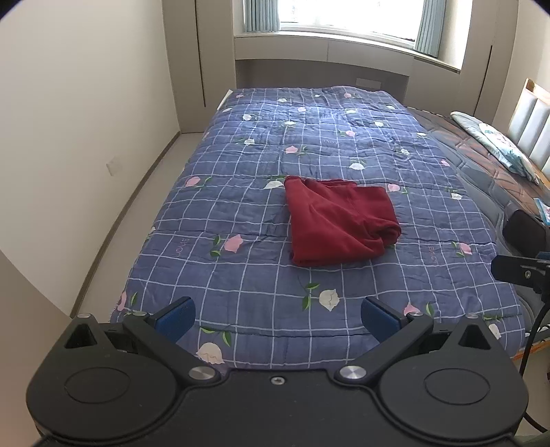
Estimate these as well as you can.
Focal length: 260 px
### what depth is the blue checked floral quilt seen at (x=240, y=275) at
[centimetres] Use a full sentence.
The camera sees the blue checked floral quilt seen at (x=240, y=275) at a depth of 50.9 cm.

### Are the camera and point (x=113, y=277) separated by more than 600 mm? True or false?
True.

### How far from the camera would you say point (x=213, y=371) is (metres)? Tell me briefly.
The distance from the camera to point (x=213, y=371) is 0.061 m.

